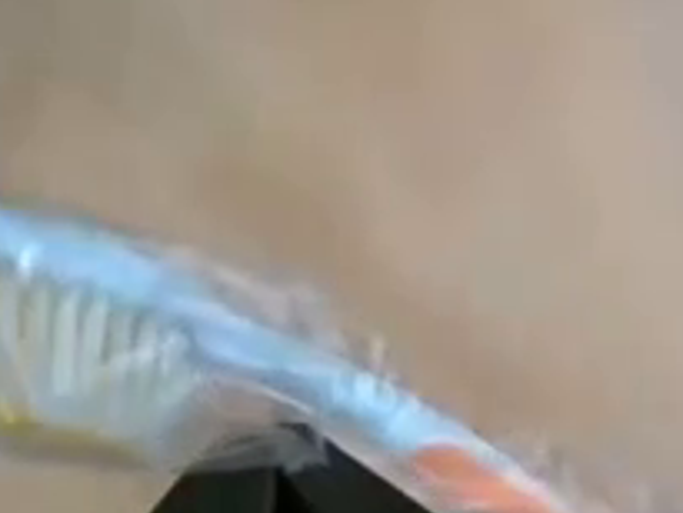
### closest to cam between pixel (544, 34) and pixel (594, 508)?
pixel (544, 34)

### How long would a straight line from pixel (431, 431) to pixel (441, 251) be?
3.6 cm

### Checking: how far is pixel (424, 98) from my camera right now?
17.4 cm

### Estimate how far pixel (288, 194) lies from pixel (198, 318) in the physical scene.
2.4 cm

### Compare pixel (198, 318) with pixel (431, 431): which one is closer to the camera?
pixel (198, 318)

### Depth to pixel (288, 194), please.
17.1 cm

